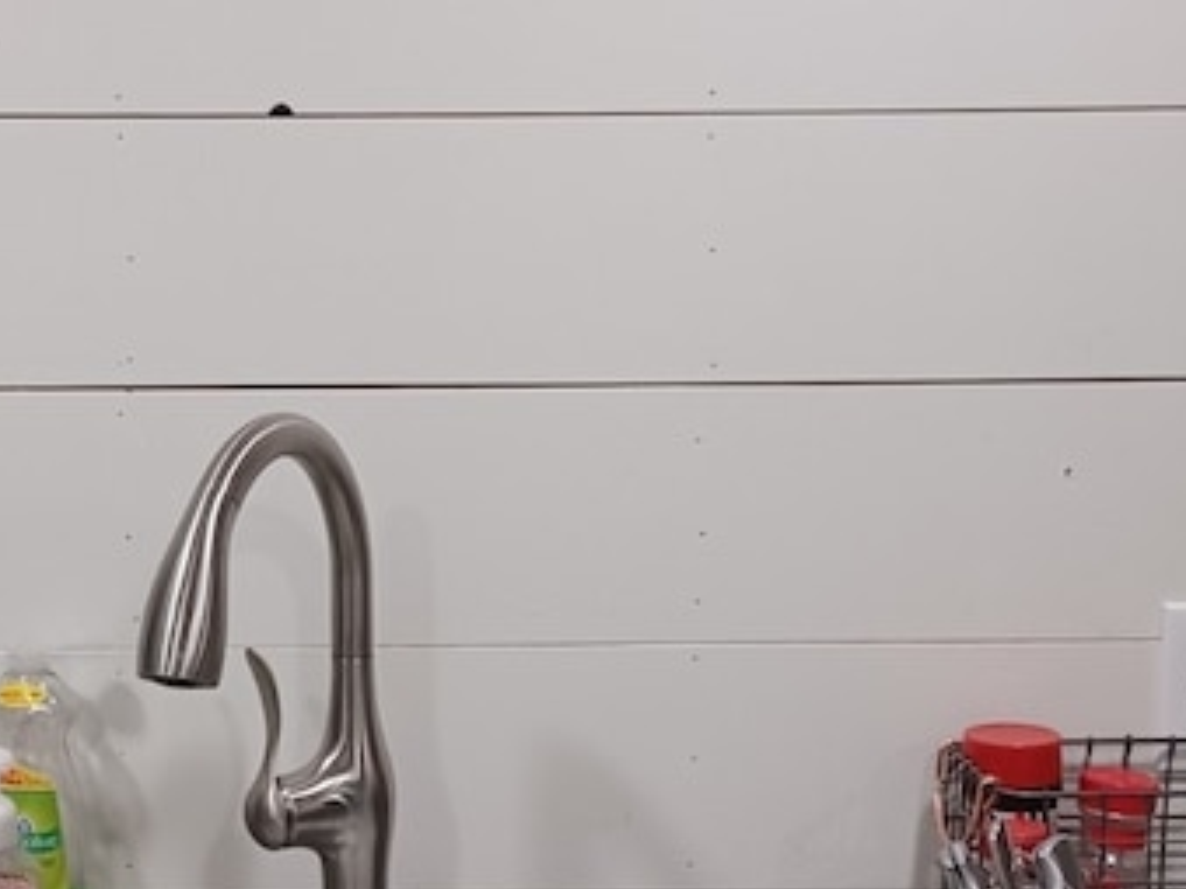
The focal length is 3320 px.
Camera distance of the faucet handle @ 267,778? 2.02 m
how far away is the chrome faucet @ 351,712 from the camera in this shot 2.03 m
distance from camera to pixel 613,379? 2.13 m
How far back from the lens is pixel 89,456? 2.13 m
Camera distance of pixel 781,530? 2.14 m
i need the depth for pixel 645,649 2.15 m
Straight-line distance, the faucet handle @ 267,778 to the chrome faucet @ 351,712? 0.07 m
